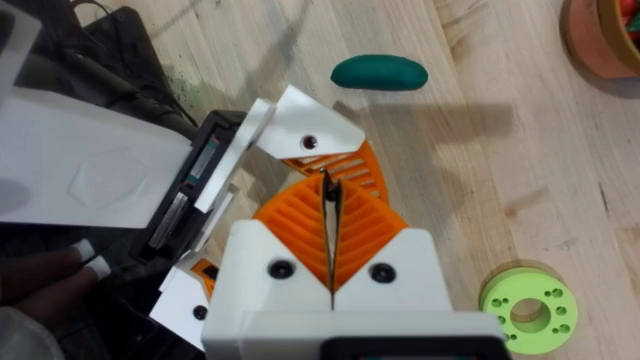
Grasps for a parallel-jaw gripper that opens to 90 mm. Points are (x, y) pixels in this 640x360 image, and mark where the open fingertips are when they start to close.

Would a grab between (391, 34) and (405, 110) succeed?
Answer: Yes

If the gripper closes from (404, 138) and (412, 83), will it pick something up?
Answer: No

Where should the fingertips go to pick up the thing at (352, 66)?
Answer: [[375, 101], [381, 45]]

